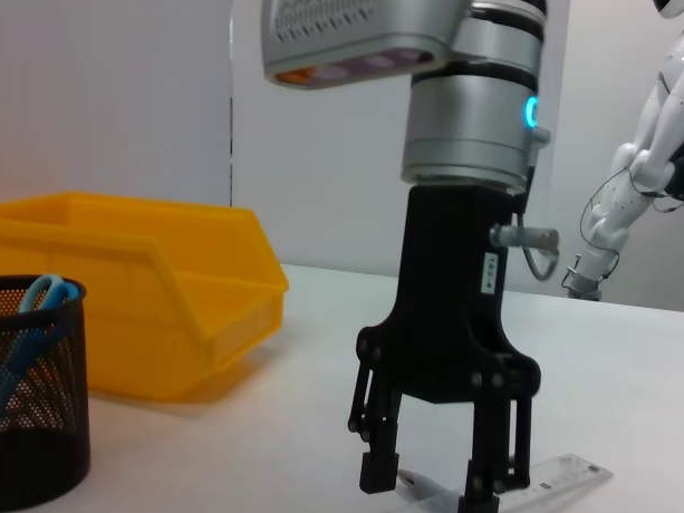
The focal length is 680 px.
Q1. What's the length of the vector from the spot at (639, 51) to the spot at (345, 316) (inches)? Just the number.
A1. 79

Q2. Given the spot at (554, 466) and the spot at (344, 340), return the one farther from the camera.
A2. spot at (344, 340)

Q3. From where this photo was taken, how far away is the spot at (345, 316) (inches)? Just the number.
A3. 27

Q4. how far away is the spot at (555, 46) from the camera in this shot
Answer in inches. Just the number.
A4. 30

